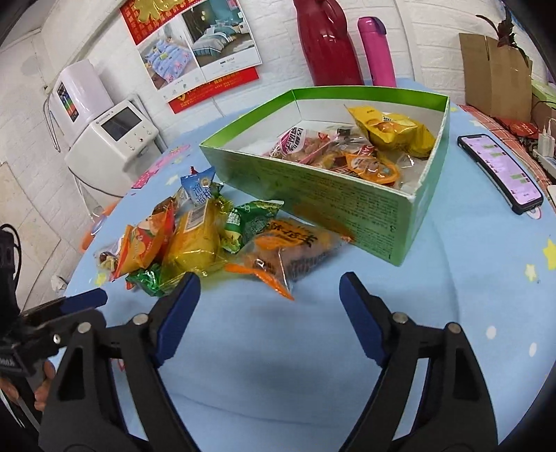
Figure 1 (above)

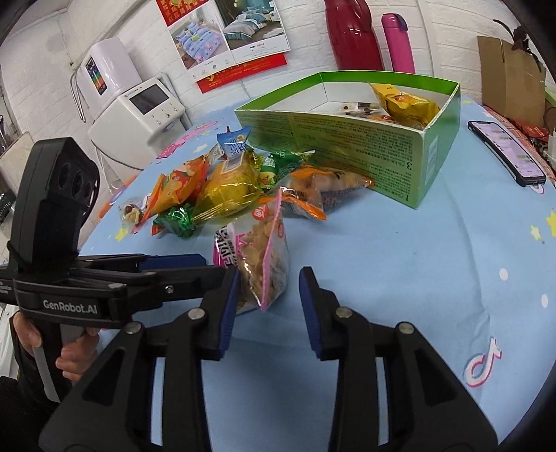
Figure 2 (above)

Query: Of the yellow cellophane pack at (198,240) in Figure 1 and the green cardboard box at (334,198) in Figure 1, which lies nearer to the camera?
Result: green cardboard box
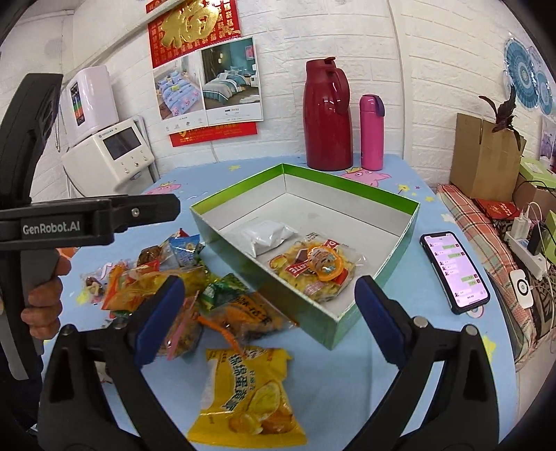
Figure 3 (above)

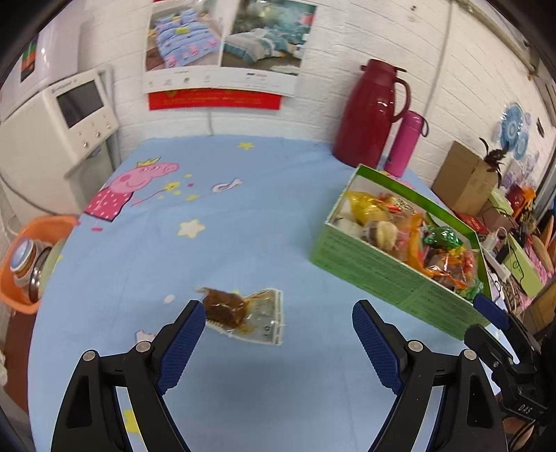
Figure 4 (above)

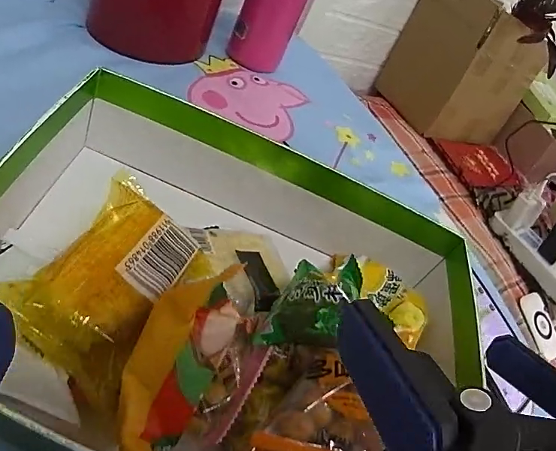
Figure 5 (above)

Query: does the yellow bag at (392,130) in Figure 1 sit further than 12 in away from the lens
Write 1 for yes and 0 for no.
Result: 0
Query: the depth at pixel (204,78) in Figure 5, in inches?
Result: 17.5
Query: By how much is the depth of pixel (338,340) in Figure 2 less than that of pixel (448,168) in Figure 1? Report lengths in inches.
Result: 4.2
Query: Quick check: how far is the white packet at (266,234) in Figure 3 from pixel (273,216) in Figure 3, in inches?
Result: 3.7
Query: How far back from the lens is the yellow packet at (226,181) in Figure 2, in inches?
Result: 7.7
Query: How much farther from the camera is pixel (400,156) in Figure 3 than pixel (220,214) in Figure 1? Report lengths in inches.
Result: 14.6
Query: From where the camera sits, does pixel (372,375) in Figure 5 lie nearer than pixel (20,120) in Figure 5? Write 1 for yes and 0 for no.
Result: 1
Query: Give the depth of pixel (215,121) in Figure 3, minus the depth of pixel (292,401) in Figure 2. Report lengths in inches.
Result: 22.2
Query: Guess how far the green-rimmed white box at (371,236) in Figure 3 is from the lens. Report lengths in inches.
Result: 11.9
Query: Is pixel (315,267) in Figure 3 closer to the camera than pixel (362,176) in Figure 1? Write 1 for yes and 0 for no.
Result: 0
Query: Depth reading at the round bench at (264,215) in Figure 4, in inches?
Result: 12.7
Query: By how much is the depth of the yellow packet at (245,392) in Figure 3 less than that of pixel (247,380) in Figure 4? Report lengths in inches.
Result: 1.8
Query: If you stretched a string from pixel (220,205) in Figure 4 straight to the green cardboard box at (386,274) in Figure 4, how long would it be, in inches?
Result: 10.2
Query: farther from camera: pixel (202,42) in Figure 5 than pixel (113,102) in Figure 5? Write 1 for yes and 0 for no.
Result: 1
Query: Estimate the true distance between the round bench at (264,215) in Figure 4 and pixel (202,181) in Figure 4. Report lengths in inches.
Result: 5.8
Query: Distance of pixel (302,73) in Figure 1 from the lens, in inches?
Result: 20.8
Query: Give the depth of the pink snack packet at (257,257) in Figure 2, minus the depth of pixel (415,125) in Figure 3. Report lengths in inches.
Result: -15.5
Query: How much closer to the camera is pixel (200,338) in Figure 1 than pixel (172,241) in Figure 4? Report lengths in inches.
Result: 4.4
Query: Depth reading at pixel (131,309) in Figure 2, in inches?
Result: 3.0
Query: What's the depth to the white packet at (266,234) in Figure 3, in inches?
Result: 11.9
